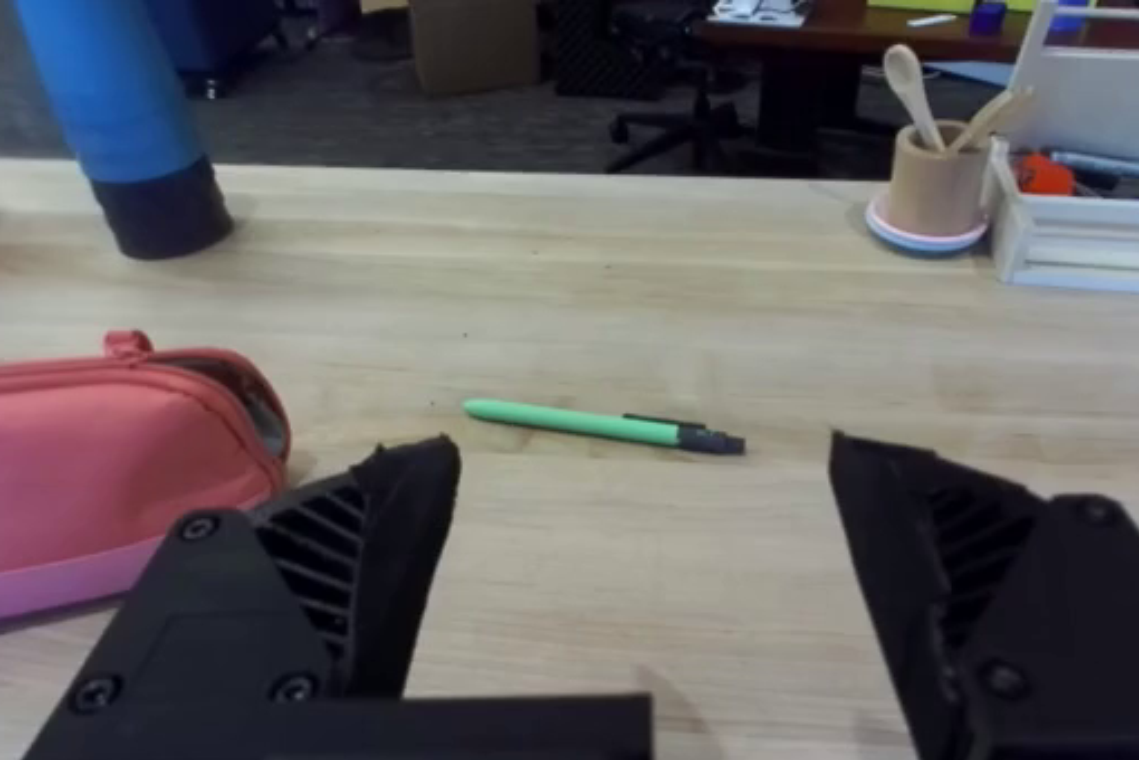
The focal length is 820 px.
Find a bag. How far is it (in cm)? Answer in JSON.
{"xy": [77, 450], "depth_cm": 31.2}
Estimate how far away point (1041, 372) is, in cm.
45.3
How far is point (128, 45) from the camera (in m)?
0.483
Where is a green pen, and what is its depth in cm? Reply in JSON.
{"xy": [691, 437], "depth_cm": 40.2}
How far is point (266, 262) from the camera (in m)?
0.547
